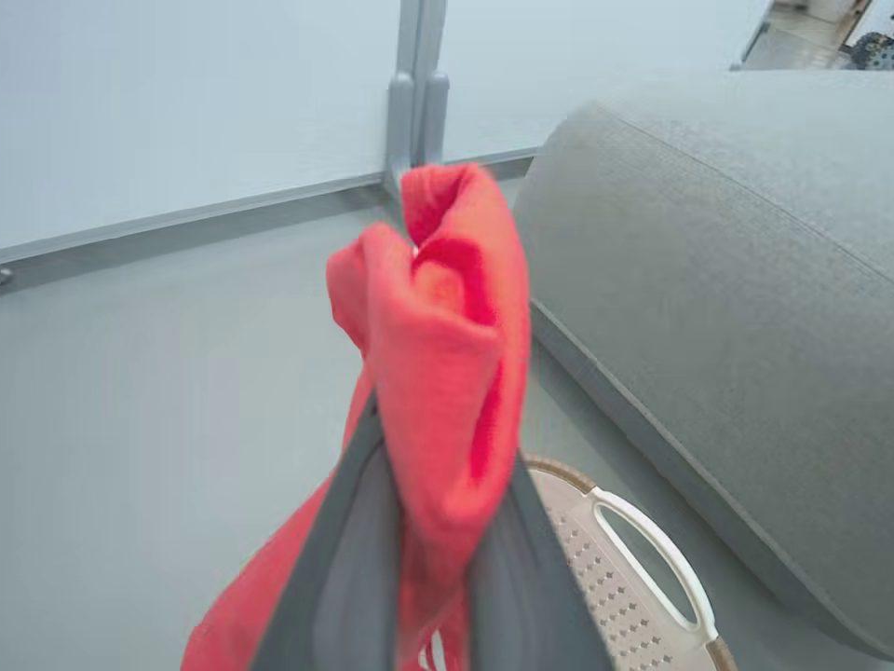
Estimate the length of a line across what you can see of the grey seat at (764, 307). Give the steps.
Real size ≈ 50.5 cm
Endpoints: (764, 73), (764, 583)
Apparent size = 583 − 73 = 510 px
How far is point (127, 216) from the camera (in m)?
0.588
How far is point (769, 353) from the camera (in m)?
0.338
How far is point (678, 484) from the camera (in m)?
0.463
